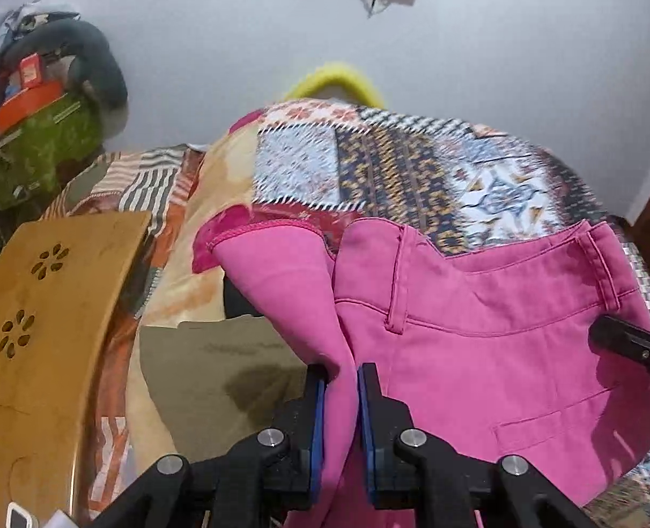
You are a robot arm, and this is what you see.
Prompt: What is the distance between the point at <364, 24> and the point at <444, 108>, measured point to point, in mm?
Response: ~484 mm

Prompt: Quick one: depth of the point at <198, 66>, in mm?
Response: ~1034 mm

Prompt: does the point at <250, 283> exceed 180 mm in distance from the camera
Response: Nope

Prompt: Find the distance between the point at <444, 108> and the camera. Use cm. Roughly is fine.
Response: ~122 cm

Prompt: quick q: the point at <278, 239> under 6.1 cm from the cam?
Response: Nope

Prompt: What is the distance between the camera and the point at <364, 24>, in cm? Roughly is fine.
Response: ~98 cm

